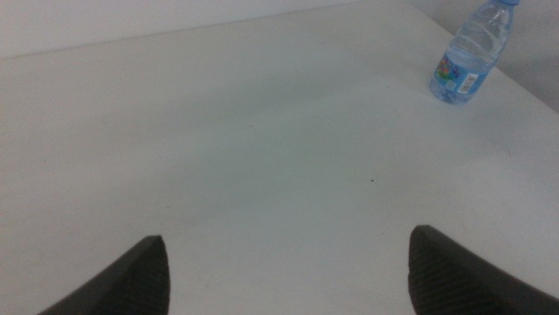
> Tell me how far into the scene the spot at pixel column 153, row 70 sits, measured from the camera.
55.8 cm
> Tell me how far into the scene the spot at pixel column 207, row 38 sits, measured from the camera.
63.0 cm
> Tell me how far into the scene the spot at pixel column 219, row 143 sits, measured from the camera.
48.4 cm
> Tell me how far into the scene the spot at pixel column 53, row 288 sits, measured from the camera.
33.5 cm
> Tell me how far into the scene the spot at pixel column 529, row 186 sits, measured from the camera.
49.9 cm
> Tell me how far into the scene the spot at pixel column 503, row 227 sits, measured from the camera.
44.9 cm
